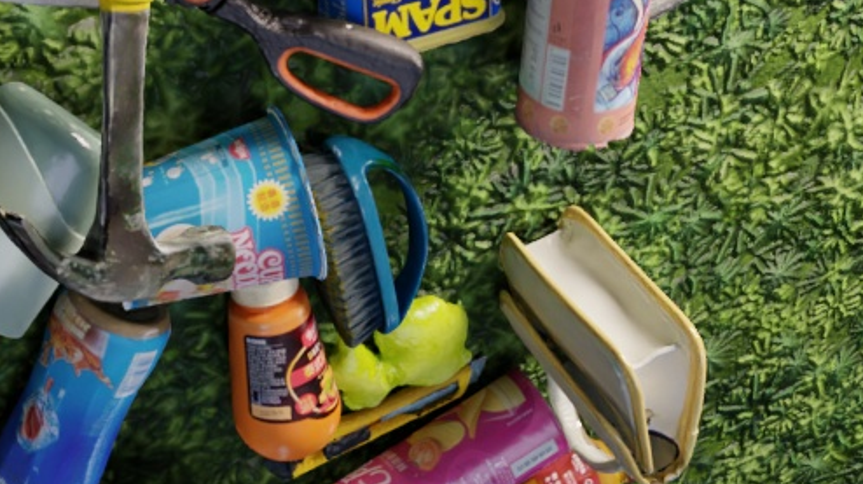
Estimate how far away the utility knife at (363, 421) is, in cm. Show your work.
Edge pixels: (265, 466), (483, 368)
Physical span parallel to the image plane ~ 15.8 cm
Span in pixels = sqrt((483 - 265)**2 + (466 - 368)**2) = 239 px
Focal length ~ 1600 px
Distance = focal length * physical span / span in pixels = 1600 * 15.8 / 239 = 105.8 cm
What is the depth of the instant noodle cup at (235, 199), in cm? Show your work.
Edge pixels: (145, 217), (310, 192)
Physical span parallel to the image plane ~ 9.0 cm
Span in pixels = sqrt((310 - 145)**2 + (217 - 192)**2) = 167 px
Distance = focal length * physical span / span in pixels = 1600 * 9.0 / 167 = 86.2 cm
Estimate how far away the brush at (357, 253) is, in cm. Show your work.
Edge pixels: (335, 136), (365, 343)
Physical span parallel to the image plane ~ 12.2 cm
Span in pixels = sqrt((365 - 335)**2 + (343 - 136)**2) = 209 px
Distance = focal length * physical span / span in pixels = 1600 * 12.2 / 209 = 93.4 cm
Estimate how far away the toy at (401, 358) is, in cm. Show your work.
Edge pixels: (334, 375), (467, 323)
Physical span parallel to the image plane ~ 9.1 cm
Span in pixels = sqrt((467 - 334)**2 + (375 - 323)**2) = 143 px
Distance = focal length * physical span / span in pixels = 1600 * 9.1 / 143 = 101.8 cm
